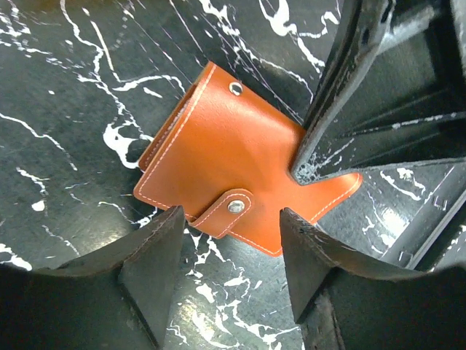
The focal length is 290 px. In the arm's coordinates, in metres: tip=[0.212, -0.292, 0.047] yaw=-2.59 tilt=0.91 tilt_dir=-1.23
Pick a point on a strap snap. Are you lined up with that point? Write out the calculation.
Strap snap: at (234, 206)
Spot straight below the gripper: (229, 214)
Error right in the image ≈ 0.003 m
Error up in the image ≈ 0.004 m
Image right, in the arm's axes = (cos(yaw), sin(yaw)) = (cos(-2.59), sin(-2.59)) = (-0.852, -0.524)
Image up, in the arm's axes = (-sin(yaw), cos(yaw)) = (0.524, -0.852)
Move = error right × image right + error up × image up = 0.003 × (-0.852, -0.524) + 0.004 × (0.524, -0.852) = (0.000, -0.005) m
New position = tip + move = (0.212, -0.292) + (0.000, -0.005) = (0.212, -0.297) m
Length of the move = √(0.000² + (-0.005)²) = 0.005 m
Lined up (within 0.02 m)? 0.005 < 0.02, so yes
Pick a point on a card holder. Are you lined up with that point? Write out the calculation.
Card holder: at (233, 156)
Spot straight below the gripper: (229, 214)
Error right in the image ≈ -0.001 m
Error up in the image ≈ 0.030 m
Image right, in the arm's axes = (cos(yaw), sin(yaw)) = (cos(-2.59), sin(-2.59)) = (-0.852, -0.524)
Image up, in the arm's axes = (-sin(yaw), cos(yaw)) = (0.524, -0.852)
Move = error right × image right + error up × image up = -0.001 × (-0.852, -0.524) + 0.030 × (0.524, -0.852) = (0.017, -0.025) m
New position = tip + move = (0.212, -0.292) + (0.017, -0.025) = (0.229, -0.317) m
Length of the move = √(0.017² + (-0.025)²) = 0.030 m
Lined up (within 0.02 m)? 0.030 ≥ 0.02, so no
